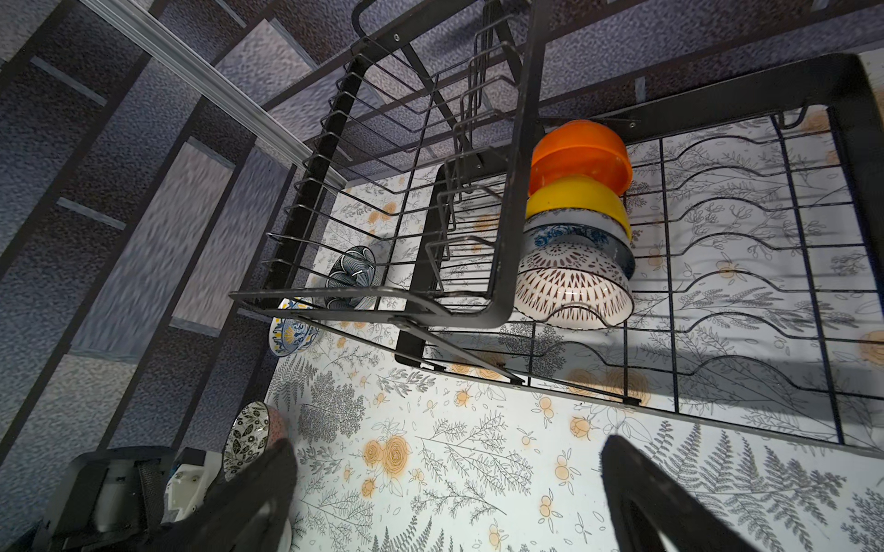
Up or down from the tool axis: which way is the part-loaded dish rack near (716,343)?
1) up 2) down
2) down
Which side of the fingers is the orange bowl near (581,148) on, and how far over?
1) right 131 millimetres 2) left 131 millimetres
1) right 131 millimetres
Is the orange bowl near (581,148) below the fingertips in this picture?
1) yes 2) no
2) no
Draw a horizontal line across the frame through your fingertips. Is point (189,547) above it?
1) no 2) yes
1) no
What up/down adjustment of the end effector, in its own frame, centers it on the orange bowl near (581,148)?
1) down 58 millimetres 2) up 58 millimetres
2) up 58 millimetres
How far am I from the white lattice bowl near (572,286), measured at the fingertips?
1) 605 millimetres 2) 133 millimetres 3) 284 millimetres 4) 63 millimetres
3) 284 millimetres
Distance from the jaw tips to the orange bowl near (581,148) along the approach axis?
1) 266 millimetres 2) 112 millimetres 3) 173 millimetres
1) 266 millimetres
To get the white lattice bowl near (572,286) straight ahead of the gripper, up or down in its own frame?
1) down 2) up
1) down
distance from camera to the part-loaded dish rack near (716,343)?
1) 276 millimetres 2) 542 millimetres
1) 276 millimetres
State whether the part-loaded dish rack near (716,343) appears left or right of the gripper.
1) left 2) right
2) right
